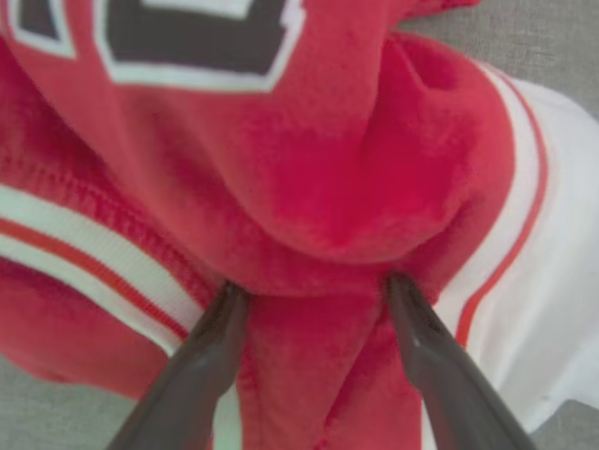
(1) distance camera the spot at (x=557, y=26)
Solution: 14.5 centimeters
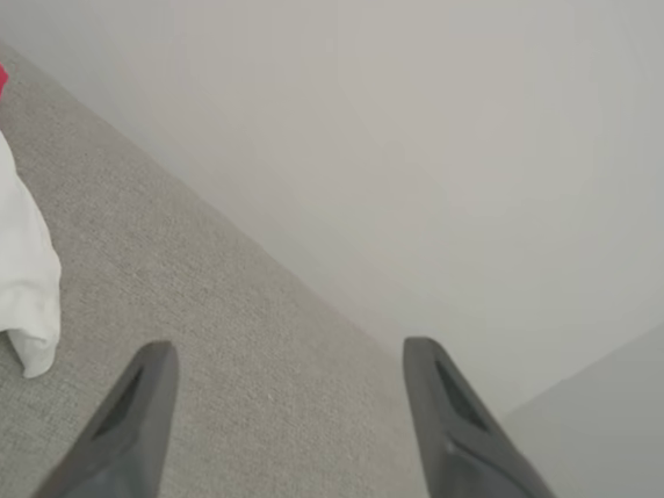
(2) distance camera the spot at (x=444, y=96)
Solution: 56.7 centimeters
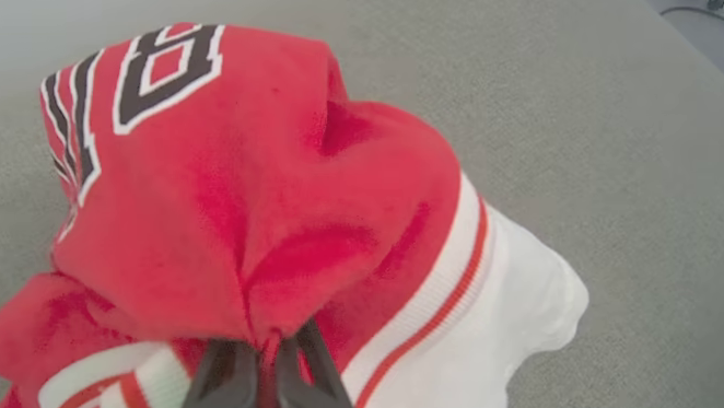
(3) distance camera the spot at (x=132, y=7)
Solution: 50.2 centimeters
